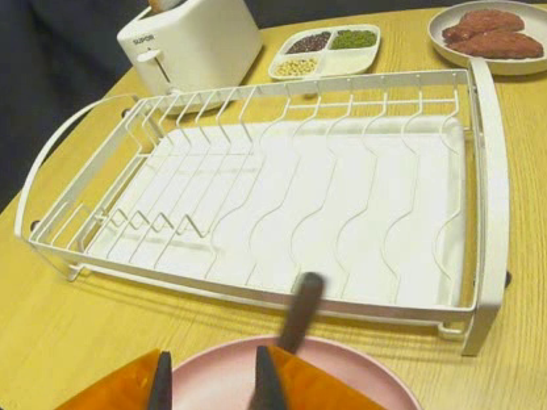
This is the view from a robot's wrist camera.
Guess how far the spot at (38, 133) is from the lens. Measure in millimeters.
~886 mm
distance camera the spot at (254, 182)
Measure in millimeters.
~437 mm
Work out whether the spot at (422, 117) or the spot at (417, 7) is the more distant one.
the spot at (417, 7)
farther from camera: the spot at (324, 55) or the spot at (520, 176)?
the spot at (324, 55)
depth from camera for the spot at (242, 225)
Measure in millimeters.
~400 mm
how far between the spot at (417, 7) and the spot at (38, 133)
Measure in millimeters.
~857 mm
